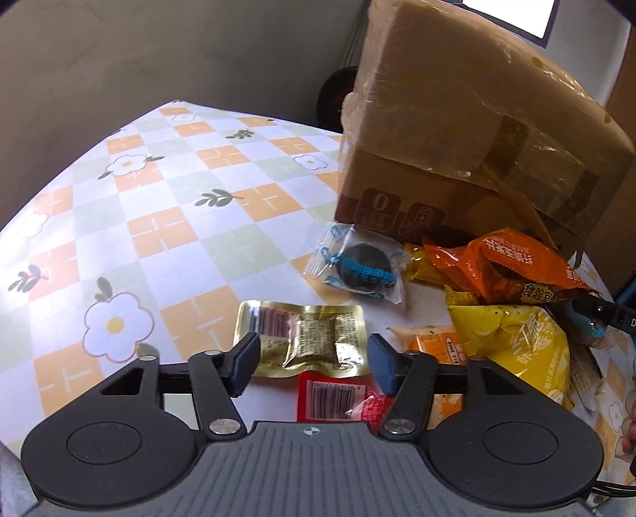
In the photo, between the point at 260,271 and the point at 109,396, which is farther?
the point at 260,271

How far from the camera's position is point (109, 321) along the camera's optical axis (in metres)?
0.171

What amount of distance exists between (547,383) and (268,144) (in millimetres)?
408

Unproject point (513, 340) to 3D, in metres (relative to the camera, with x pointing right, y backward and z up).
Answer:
(0.123, -0.151, -0.043)

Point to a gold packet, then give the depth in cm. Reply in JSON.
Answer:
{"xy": [306, 338], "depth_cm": 19.2}

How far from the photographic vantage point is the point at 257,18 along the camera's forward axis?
84.2 centimetres

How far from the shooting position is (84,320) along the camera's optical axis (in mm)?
165

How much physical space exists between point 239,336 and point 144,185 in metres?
0.211

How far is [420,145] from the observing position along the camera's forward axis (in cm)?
21.2

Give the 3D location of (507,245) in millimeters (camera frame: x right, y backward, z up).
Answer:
(135, -176, 18)

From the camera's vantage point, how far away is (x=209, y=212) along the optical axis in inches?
10.48

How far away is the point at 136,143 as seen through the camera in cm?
34.0

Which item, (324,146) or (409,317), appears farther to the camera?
(324,146)

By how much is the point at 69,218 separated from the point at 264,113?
120.9cm

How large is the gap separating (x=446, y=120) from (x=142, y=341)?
27.0 cm

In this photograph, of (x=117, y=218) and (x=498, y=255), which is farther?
(x=117, y=218)

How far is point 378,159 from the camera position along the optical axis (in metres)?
0.227

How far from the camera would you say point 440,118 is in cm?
19.2
